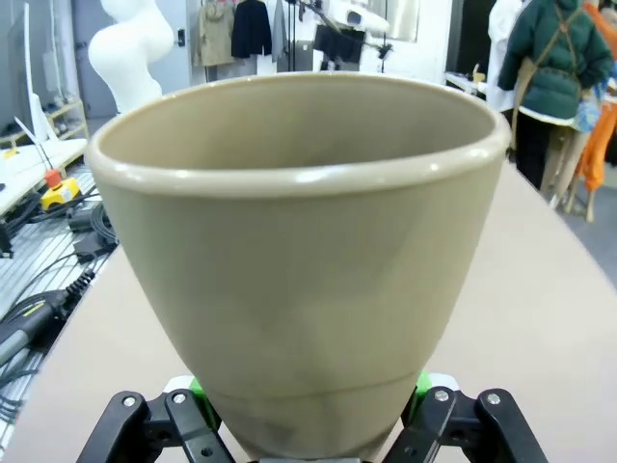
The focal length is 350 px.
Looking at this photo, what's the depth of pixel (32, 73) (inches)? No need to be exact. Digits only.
78

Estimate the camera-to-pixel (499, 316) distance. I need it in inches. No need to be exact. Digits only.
11

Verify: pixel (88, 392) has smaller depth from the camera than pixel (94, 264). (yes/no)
yes

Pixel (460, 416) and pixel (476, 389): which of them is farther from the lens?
pixel (476, 389)

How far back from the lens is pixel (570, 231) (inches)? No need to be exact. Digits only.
16

